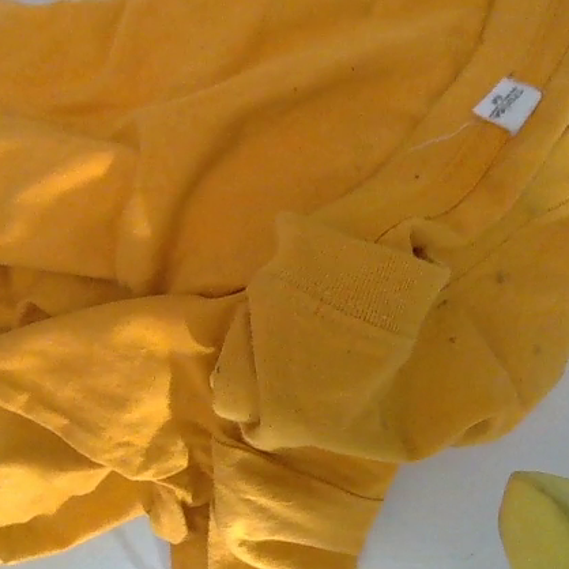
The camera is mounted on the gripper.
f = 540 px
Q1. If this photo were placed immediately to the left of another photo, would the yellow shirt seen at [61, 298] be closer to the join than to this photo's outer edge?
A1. no

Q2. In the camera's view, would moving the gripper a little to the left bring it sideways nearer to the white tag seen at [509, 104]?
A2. no

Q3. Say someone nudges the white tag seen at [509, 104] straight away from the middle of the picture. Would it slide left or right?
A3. right

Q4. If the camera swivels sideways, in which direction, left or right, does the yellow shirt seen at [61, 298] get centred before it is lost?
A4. left

